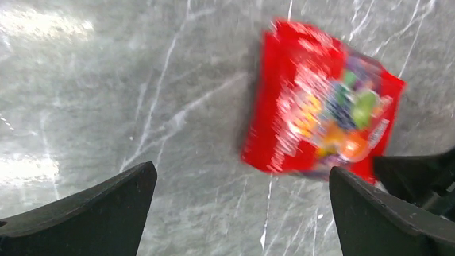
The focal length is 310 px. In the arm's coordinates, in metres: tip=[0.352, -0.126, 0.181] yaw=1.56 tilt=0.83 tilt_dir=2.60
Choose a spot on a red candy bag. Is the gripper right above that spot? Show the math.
Red candy bag: pixel (327, 103)
Where the gripper would land: (162, 122)
Gap right in the image ~ 0.152 m
Gap up in the image ~ 0.017 m
Image right, in the arm's axes = (cos(yaw), sin(yaw)) = (cos(1.56), sin(1.56)) = (0.011, 1.000)
Image up, in the arm's axes = (-sin(yaw), cos(yaw)) = (-1.000, 0.011)
Move = gap right * image right + gap up * image up = 0.152 * (0.011, 1.000) + 0.017 * (-1.000, 0.011) = (-0.015, 0.152) m
Target = tip + move = (0.352, -0.126) + (-0.015, 0.152) = (0.337, 0.026) m
Distance to move = sqrt((-0.015)**2 + 0.152**2) = 0.153 m
Lined up (within 0.02 m)? 0.153 >= 0.02, so no
